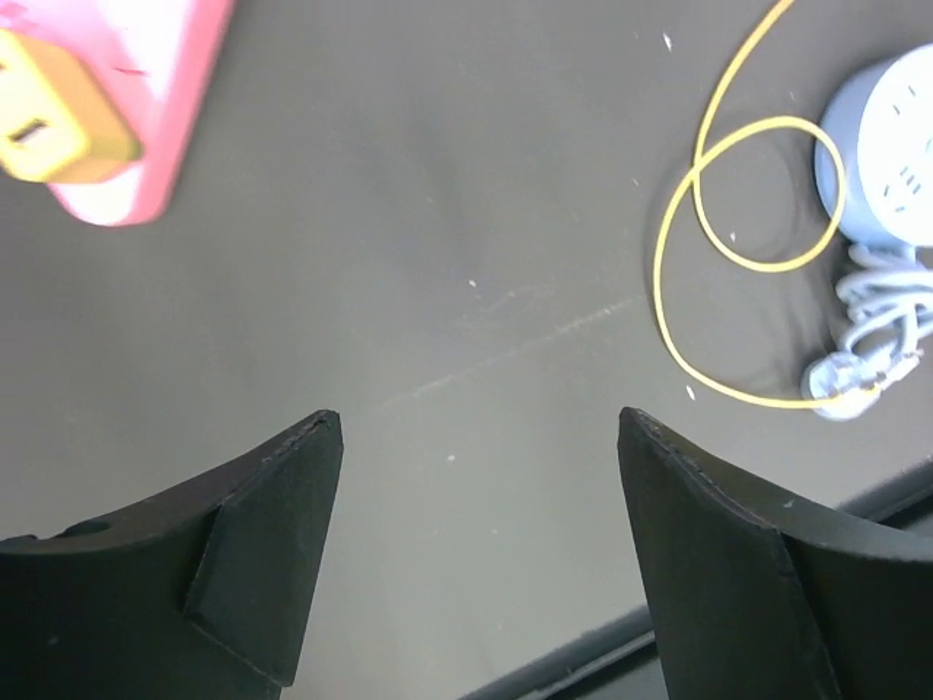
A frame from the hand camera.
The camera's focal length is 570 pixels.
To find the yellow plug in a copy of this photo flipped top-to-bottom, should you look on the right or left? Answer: left
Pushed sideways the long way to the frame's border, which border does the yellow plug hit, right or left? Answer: right
